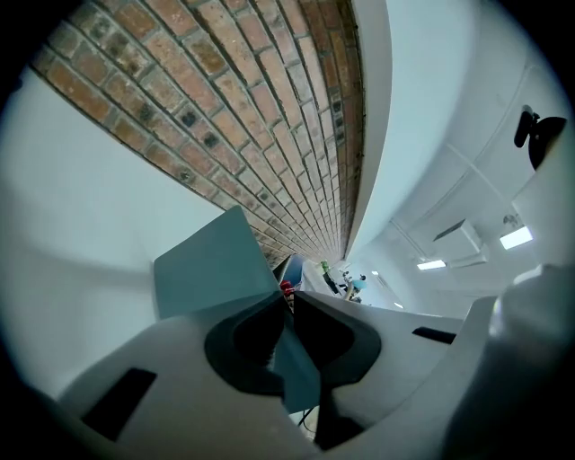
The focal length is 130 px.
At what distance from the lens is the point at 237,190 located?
1.491ft

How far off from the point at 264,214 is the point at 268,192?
0.405 feet

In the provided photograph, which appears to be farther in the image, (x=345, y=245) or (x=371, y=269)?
(x=371, y=269)

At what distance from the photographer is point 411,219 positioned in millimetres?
2656

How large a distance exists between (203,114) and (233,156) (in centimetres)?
14.2

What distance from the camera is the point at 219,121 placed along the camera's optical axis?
0.266 metres

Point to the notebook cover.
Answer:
[211, 265]

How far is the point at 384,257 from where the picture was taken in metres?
4.109

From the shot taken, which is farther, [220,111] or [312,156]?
[312,156]

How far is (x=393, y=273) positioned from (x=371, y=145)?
16.874 feet

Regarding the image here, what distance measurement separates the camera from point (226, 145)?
324 mm

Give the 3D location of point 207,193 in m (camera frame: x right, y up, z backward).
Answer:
(-0.261, 0.109, -0.398)

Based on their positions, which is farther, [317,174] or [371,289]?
[371,289]

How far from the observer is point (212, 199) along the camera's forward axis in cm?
42.5

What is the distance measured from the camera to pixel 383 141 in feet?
1.412

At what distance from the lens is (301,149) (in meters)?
0.463

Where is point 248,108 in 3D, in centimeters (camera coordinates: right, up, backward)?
(-10.2, 30.4, -27.5)

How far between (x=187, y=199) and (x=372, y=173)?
2.728 ft
